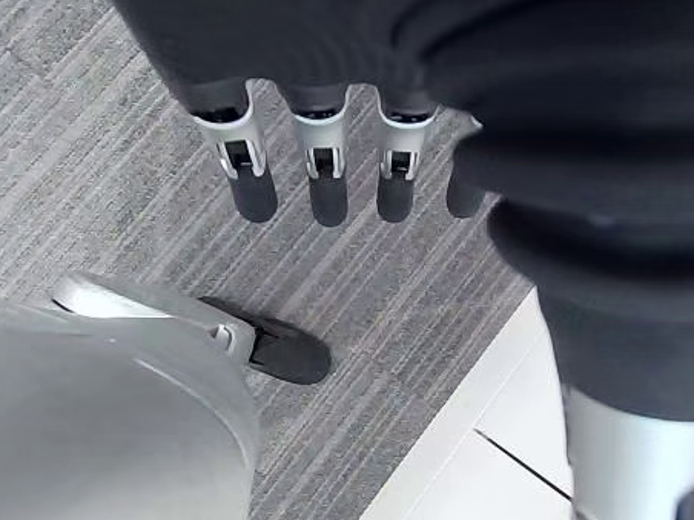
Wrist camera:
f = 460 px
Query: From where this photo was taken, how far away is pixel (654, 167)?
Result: 5.0 centimeters
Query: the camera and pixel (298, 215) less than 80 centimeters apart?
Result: yep
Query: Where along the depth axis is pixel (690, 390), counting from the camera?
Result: 6.3 centimeters
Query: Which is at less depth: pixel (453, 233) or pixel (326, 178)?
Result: pixel (326, 178)
